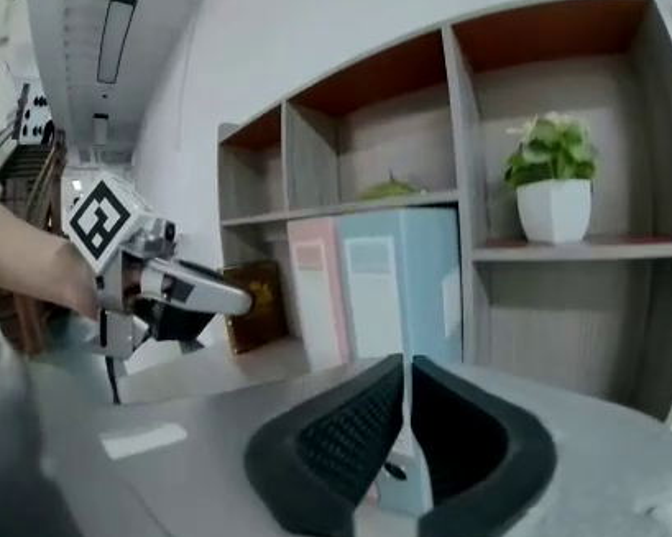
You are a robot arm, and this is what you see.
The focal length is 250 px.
- Point to a pink folder. Write 'NOT_FOUND' for anything that's not in the picture.
- (312, 294)
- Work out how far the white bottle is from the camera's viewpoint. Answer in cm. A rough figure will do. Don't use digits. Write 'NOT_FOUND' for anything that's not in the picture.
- NOT_FOUND
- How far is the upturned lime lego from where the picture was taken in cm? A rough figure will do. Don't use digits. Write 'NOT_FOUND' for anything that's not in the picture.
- NOT_FOUND
